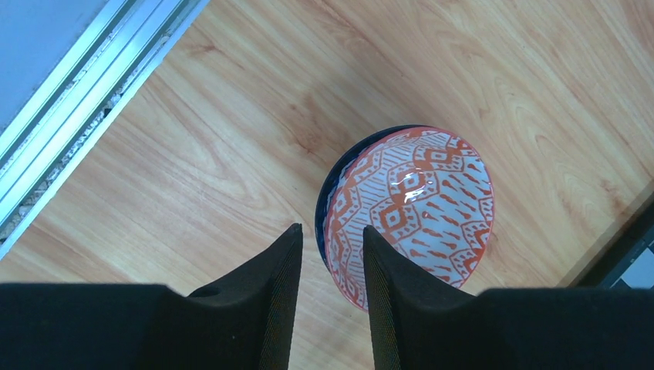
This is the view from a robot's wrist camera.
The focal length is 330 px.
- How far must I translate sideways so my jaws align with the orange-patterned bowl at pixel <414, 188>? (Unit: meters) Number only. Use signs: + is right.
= 0.049
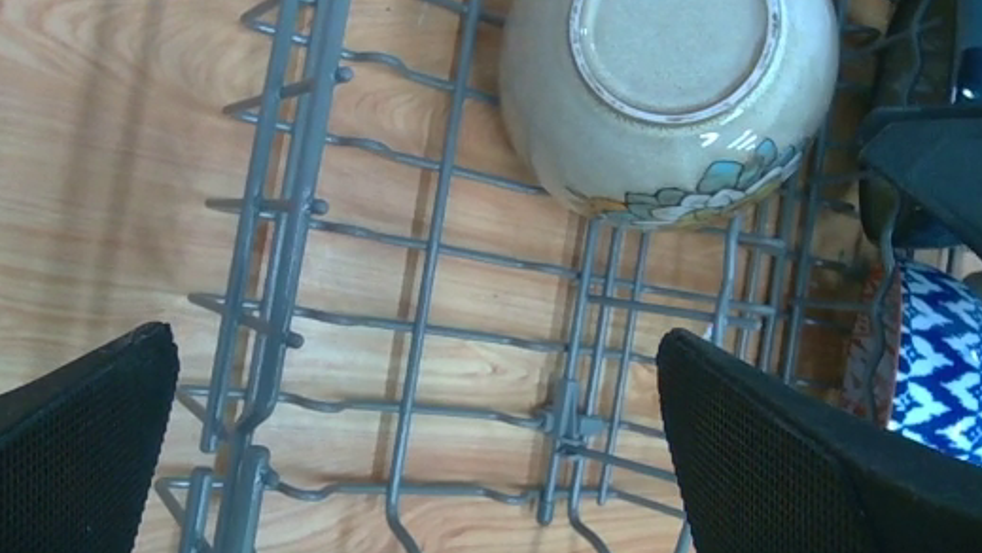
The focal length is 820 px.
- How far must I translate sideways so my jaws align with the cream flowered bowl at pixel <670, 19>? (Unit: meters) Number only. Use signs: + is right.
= 0.071
